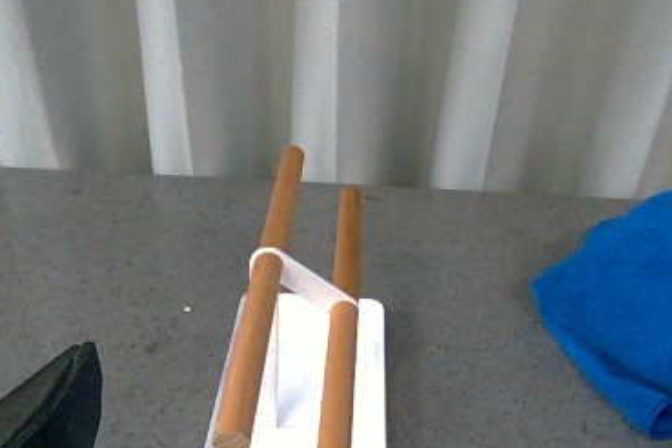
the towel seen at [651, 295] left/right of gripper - right
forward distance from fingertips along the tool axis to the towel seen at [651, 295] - 32 centimeters
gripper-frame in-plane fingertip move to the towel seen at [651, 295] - right by 22 centimeters and down by 22 centimeters
